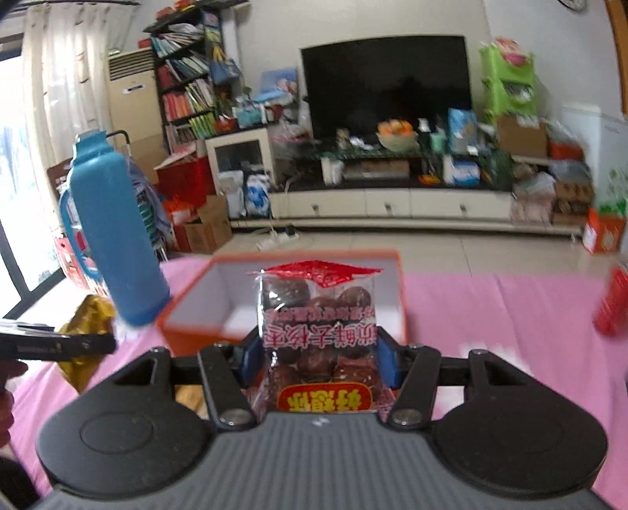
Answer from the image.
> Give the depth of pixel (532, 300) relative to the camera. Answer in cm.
It's roughly 39.6 centimeters from the lens.
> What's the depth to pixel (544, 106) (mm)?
Depth: 1331 millimeters.
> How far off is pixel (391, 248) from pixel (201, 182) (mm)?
Close to 1274 millimeters.
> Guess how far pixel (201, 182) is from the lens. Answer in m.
Estimated at 1.760 meters.
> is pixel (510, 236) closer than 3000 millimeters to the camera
Yes
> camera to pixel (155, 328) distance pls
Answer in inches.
About 18.0 inches from the camera.
